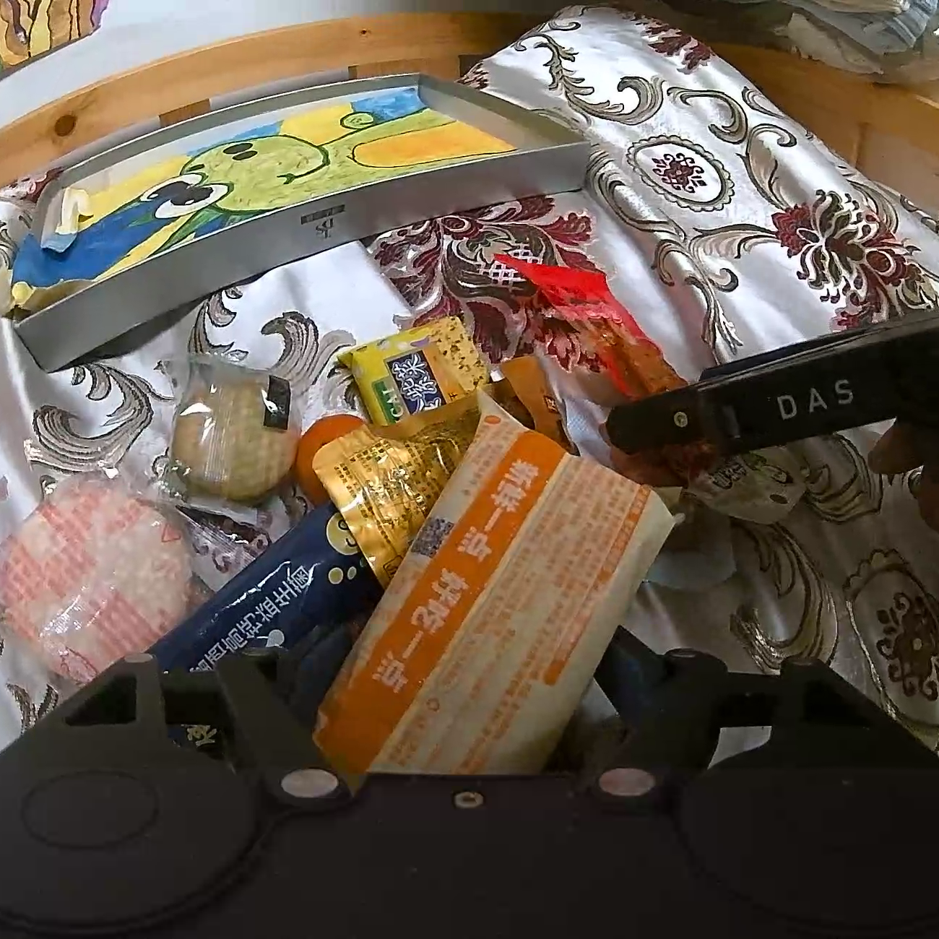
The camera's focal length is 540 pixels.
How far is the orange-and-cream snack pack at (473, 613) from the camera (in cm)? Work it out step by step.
True size ≈ 5.1 cm
Edges: (396, 574), (592, 674)
Apparent size = √((592 − 396)² + (674 − 574)²) = 220 px
Distance = focal length × true size ÷ apparent size = 540 × 5.1 ÷ 220 = 12.5 cm
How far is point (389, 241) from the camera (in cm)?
26.4
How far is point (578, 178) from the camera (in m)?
0.300
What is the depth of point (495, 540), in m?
0.128
